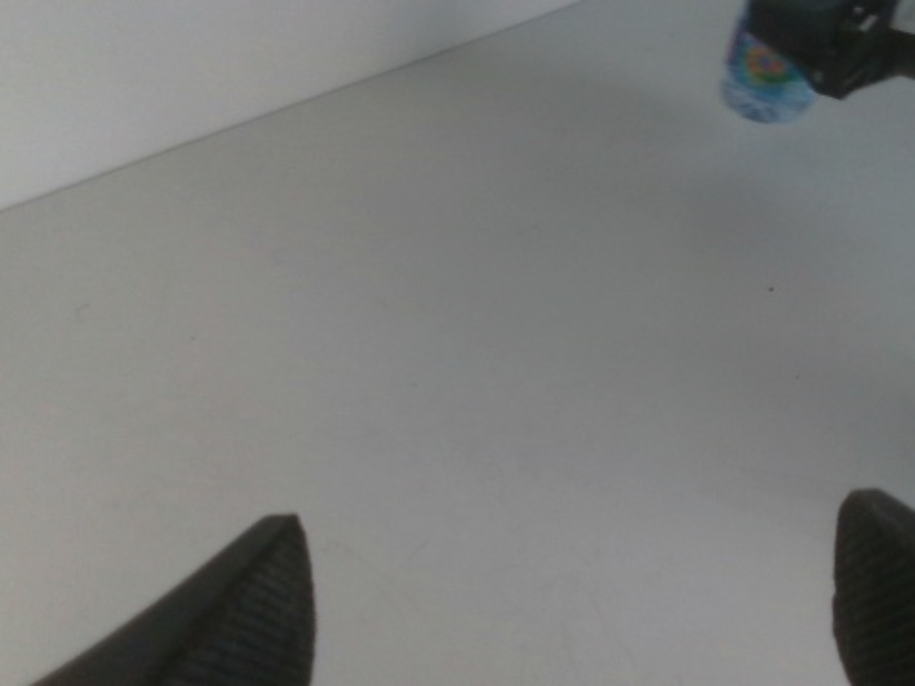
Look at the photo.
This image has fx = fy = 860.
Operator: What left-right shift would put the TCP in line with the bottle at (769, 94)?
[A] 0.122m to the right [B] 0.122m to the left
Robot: A
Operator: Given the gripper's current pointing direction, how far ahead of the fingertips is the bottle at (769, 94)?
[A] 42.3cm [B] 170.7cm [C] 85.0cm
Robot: A
